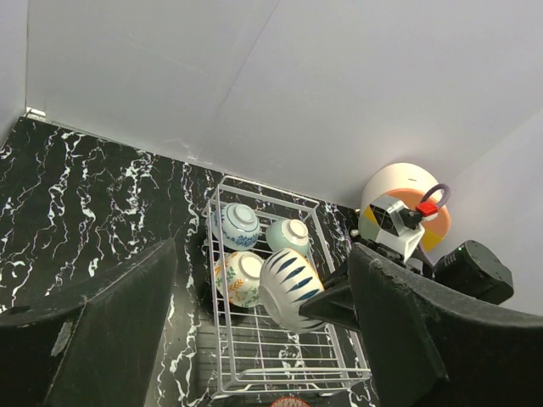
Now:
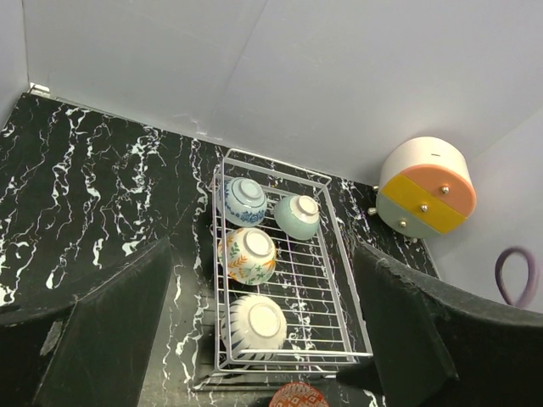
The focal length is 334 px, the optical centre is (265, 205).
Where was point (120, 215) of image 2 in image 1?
[115, 236]
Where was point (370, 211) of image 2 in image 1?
[353, 233]
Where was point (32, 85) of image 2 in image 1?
[29, 109]
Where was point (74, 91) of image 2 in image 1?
[70, 116]
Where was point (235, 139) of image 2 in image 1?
[224, 163]
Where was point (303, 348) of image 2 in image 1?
[293, 365]
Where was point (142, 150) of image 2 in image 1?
[135, 173]
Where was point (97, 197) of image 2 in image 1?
[93, 218]
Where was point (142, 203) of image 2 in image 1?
[136, 223]
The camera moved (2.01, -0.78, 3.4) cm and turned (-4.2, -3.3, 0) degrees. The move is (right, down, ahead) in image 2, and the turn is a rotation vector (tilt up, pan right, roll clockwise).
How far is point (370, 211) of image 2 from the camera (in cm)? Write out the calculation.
In image 1: (353, 233)
Lens distortion: small
With the camera's turn undone = (353, 233) rotated by (4.2, 3.3, 0) degrees = (374, 209)
Shift in x = 374 - 370 = 4 px, too small to triangulate
Depth by eye ≈ 97.7 cm
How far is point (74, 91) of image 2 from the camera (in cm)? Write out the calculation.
In image 1: (70, 116)
Lens distortion: small
With the camera's turn undone = (70, 116) rotated by (4.2, 3.3, 0) degrees = (91, 92)
Shift in x = 91 - 74 = 17 px
Pixels from centre = 91 - 265 = -174 px
Depth = (focal length * move right - pixels from centre * move ahead) / shift = (334 * 2.01 - (-174) * 3.4) / 17 = (671.34 - (-591.6)) / 17 = 1262.94 / 17 = 74.3 cm
